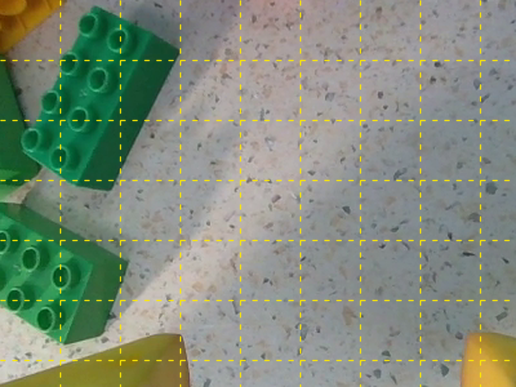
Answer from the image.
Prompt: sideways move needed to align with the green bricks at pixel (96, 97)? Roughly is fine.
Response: Roughly 8 cm left for the green bricks at pixel (96, 97).

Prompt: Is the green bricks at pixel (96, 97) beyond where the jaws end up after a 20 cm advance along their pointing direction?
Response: no

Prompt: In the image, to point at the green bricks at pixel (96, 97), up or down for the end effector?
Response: Needs to go up.

